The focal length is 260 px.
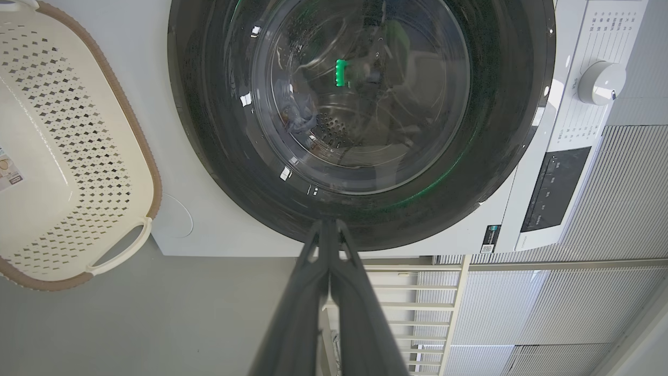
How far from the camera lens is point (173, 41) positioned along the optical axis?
0.288 meters

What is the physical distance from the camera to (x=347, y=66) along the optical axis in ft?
1.145

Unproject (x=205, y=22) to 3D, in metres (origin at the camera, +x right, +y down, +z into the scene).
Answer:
(-0.139, -0.179, 0.275)

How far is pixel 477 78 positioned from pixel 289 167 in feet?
0.897

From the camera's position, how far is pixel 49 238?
0.330m

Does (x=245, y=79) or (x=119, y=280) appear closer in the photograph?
(x=245, y=79)

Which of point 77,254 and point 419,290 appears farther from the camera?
point 419,290

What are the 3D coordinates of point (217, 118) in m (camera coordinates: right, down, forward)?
(-0.148, -0.087, 0.330)

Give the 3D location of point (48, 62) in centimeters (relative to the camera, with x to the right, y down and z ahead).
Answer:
(-35.4, -15.6, 30.1)

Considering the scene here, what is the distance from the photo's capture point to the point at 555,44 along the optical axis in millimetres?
244

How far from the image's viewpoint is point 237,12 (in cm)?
27.5

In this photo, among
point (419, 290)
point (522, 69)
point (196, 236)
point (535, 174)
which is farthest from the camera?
point (419, 290)

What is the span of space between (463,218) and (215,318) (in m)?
0.719

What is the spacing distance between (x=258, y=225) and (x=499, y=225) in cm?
39.4

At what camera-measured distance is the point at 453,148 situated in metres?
0.339

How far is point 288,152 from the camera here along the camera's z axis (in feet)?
1.321

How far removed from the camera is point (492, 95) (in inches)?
11.69

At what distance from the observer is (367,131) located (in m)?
0.389

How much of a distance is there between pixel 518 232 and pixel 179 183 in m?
0.558

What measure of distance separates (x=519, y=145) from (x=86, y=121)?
56.6cm

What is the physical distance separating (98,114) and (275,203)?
0.880ft

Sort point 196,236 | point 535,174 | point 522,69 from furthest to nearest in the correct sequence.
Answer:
point 196,236, point 535,174, point 522,69
